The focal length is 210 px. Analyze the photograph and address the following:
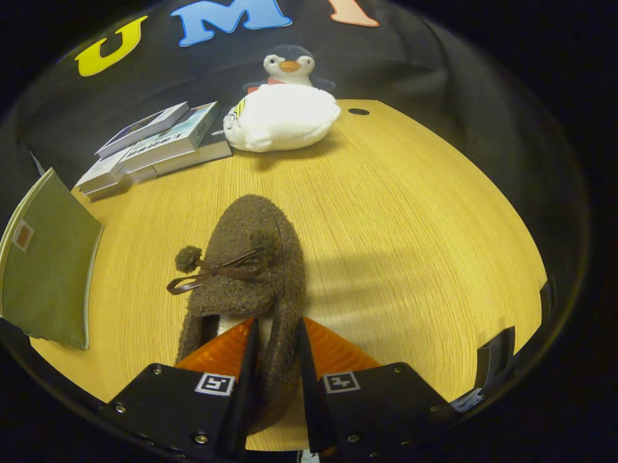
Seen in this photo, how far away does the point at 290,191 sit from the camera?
0.879ft

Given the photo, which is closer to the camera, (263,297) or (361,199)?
(263,297)

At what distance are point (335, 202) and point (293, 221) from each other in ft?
0.195

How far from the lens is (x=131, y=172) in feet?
0.923

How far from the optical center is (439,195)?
26.4 cm

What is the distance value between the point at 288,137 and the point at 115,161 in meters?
0.356

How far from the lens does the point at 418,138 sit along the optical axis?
373mm

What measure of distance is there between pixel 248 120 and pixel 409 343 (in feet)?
1.235

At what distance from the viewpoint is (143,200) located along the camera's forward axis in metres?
0.281

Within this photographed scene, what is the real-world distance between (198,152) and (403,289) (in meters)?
0.382

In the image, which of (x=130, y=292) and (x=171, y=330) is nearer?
(x=171, y=330)

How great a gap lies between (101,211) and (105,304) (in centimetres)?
25.9

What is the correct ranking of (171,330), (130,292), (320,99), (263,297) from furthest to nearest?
(320,99) → (130,292) → (171,330) → (263,297)

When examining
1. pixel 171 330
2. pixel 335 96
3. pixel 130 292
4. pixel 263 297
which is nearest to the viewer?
pixel 263 297

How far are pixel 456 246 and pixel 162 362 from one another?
355 millimetres

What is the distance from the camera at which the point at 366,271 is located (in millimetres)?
196

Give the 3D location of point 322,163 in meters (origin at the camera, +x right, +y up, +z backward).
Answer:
(0.023, 0.117, -0.304)

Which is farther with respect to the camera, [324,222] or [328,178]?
[328,178]

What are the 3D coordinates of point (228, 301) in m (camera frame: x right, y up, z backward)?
(-0.049, -0.050, -0.118)

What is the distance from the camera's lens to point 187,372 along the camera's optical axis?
0.058 meters

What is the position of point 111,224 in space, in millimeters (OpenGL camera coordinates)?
(-343, 19, -251)

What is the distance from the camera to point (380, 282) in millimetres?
189

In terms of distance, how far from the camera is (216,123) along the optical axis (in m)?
0.365
